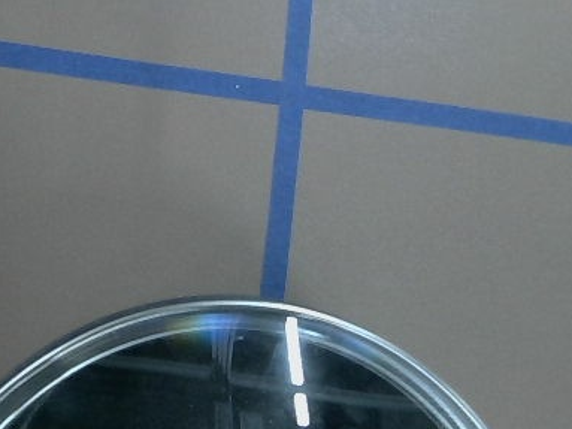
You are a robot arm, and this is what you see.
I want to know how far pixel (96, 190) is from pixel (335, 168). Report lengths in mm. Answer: 96 millimeters
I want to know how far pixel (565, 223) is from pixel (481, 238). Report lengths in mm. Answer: 38 millimeters
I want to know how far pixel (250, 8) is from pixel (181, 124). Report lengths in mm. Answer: 56 millimeters
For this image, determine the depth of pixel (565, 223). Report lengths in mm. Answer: 304 millimeters
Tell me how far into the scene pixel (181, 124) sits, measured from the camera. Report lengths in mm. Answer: 272 millimeters
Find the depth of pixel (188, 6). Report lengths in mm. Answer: 277 millimeters
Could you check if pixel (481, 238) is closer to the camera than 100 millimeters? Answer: No
